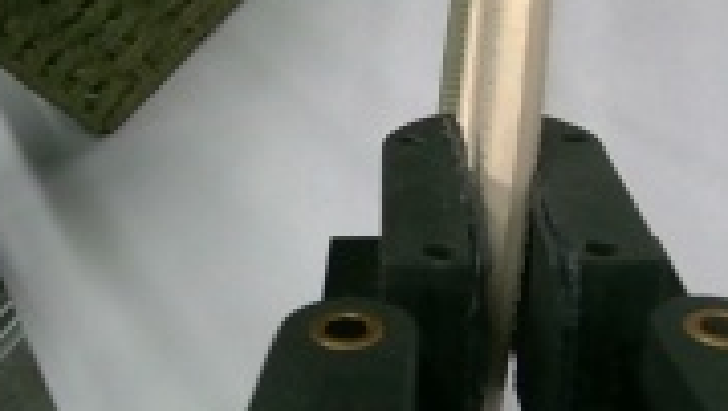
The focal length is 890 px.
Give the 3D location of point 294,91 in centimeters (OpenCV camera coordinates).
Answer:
(-2.3, -3.8, 29.5)

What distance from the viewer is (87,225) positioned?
12.56 inches

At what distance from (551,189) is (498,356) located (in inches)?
0.71

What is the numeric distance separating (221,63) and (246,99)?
0.087 feet

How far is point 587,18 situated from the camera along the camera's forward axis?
244 millimetres

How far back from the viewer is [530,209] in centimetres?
9.3

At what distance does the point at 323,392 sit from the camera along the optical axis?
0.066 metres

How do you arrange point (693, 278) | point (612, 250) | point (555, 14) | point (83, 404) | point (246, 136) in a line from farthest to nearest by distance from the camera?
point (246, 136)
point (83, 404)
point (555, 14)
point (693, 278)
point (612, 250)

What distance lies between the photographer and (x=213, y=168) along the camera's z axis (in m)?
0.298

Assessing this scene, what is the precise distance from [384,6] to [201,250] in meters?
0.099

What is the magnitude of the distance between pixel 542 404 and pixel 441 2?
21.1 centimetres

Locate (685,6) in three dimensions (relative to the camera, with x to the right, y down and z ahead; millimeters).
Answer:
(86, -53, 229)

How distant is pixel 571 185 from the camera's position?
9.2 cm

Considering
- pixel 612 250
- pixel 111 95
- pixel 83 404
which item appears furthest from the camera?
pixel 111 95

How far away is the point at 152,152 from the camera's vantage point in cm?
31.9

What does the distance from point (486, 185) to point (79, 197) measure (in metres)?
0.262

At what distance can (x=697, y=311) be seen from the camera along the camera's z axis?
0.074 metres

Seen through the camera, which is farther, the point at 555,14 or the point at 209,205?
the point at 209,205

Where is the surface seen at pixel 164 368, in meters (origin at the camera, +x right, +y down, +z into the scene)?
(-0.058, 0.047, 0.266)

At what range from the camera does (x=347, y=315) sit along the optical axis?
0.246 ft

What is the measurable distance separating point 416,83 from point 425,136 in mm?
152

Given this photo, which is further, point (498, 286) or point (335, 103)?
point (335, 103)

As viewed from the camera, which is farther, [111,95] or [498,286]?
[111,95]
